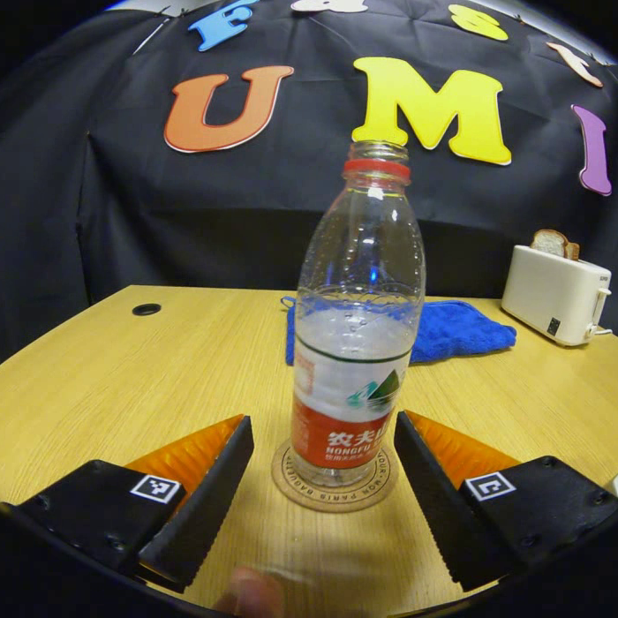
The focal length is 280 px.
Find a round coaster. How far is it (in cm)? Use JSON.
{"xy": [327, 500], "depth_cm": 13.2}
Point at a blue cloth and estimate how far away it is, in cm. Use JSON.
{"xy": [457, 332], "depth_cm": 33.3}
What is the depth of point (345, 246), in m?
0.102
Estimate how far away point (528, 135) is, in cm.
46.9
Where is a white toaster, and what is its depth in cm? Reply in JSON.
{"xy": [555, 292], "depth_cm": 35.0}
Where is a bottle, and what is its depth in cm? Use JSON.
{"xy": [359, 301], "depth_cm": 10.2}
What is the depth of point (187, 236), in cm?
52.9
